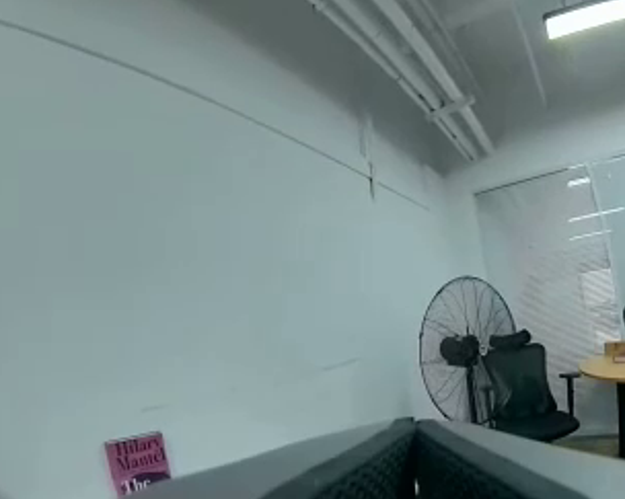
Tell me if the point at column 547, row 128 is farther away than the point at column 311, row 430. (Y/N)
Y
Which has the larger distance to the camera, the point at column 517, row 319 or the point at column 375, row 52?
The point at column 517, row 319 is deeper.
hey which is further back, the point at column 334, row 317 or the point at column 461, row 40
The point at column 461, row 40, I'd say.
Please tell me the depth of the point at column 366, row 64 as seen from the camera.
About 2.33 m from the camera.
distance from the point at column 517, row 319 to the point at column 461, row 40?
approx 2.60 m
